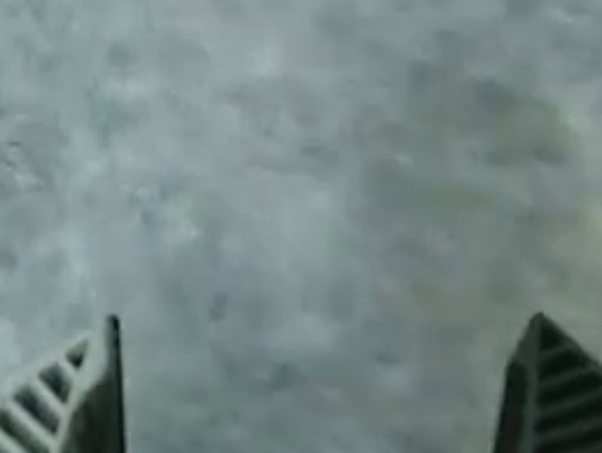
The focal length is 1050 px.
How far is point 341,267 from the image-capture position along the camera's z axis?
182 mm

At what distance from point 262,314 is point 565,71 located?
7.5 cm

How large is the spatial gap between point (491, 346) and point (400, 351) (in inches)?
0.65

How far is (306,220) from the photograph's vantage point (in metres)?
0.182

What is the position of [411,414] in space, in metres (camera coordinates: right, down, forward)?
(0.019, 0.032, 0.179)

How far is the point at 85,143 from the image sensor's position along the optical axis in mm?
174

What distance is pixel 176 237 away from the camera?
17.6 centimetres

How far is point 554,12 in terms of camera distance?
0.202m

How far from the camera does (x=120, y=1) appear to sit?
0.592 feet

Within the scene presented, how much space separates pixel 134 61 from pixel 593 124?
0.284 ft

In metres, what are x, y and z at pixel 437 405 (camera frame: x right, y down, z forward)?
(0.023, 0.030, 0.181)

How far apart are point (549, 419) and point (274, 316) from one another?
0.072 meters

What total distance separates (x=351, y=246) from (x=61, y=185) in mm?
50

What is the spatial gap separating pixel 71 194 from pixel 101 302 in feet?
0.061

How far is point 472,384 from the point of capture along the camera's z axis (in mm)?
183

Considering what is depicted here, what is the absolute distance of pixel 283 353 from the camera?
6.96 inches

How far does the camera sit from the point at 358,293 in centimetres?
18.2

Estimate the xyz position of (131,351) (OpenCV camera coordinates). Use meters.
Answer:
(-0.028, 0.020, 0.171)
